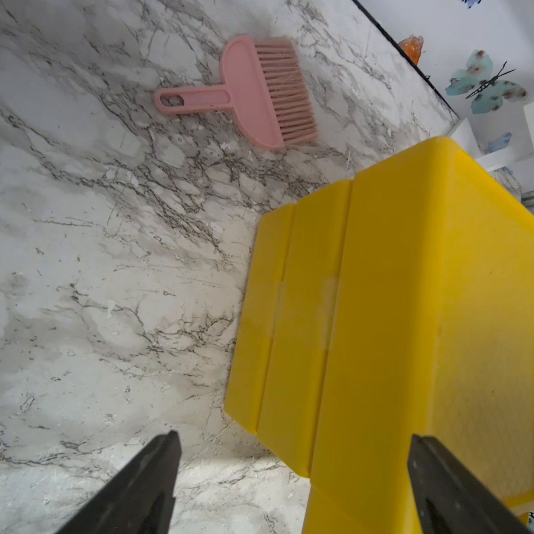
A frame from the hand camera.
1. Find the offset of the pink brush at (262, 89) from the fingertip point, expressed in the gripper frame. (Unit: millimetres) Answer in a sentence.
The move is 34 mm to the left, 110 mm up and 343 mm forward.
